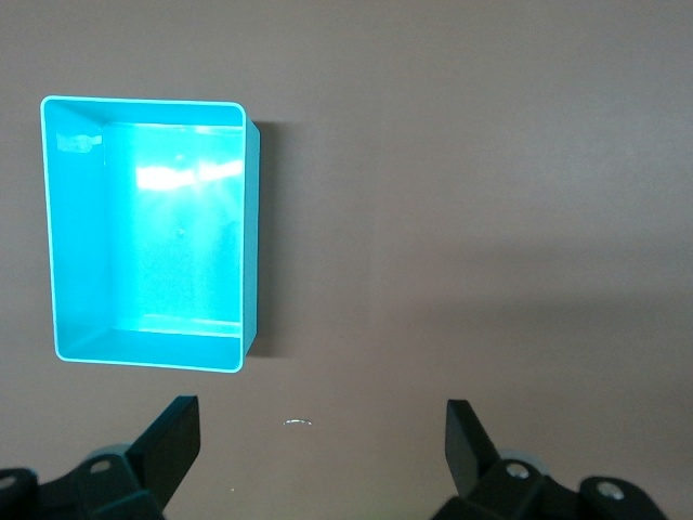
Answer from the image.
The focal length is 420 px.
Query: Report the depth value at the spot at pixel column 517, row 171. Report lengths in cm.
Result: 57 centimetres.
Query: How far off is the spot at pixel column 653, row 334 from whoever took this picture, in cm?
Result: 59 centimetres.
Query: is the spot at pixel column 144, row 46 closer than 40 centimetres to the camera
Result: No.
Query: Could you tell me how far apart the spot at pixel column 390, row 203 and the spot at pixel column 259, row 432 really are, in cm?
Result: 40 centimetres.
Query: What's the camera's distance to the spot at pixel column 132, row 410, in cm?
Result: 64 centimetres.
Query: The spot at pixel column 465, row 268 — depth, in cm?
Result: 59 centimetres.
